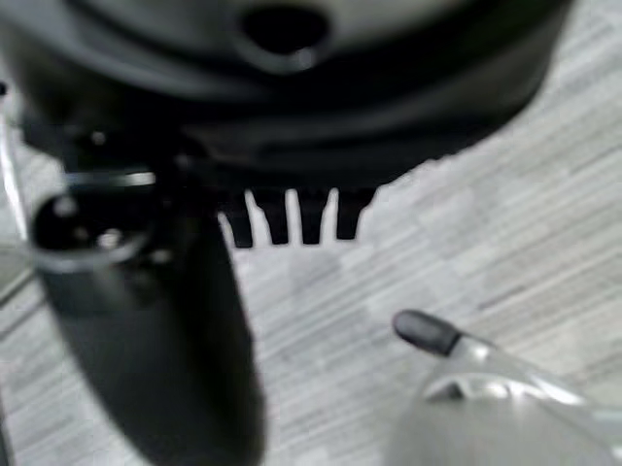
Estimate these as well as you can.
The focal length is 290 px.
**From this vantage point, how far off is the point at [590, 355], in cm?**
52.3

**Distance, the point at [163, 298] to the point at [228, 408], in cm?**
5.4

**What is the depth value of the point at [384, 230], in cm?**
63.9

